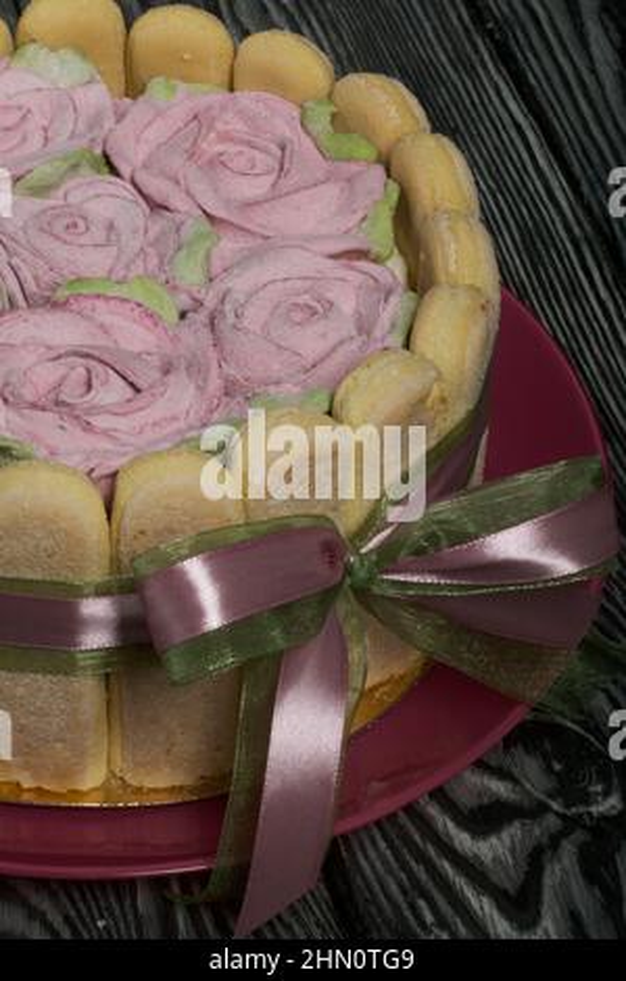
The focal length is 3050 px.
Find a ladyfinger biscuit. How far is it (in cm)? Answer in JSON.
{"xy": [145, 694], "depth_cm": 75.4}
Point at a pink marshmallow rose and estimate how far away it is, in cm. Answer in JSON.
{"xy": [241, 165], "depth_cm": 83.1}
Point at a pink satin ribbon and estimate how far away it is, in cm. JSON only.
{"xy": [299, 777], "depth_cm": 74.8}
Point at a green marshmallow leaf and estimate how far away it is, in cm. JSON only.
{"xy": [128, 293], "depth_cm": 78.9}
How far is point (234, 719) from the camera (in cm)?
76.2
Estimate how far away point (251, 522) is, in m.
0.733
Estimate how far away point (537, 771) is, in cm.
80.6
